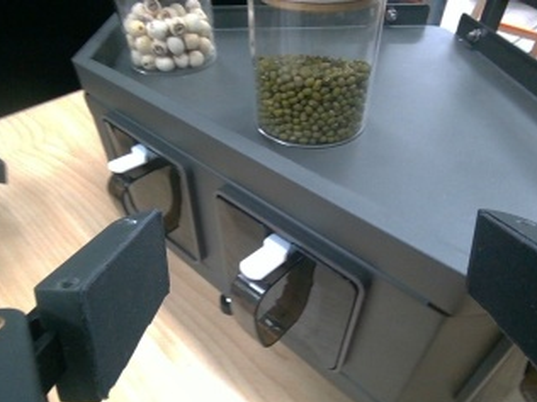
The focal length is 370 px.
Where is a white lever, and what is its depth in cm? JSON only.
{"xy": [259, 265], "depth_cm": 15.6}
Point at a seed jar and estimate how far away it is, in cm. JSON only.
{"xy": [315, 36], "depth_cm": 16.2}
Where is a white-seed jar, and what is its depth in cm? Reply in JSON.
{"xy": [165, 24], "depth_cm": 24.4}
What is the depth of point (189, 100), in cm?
23.6
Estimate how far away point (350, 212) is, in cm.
13.2
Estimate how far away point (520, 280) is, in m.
0.077
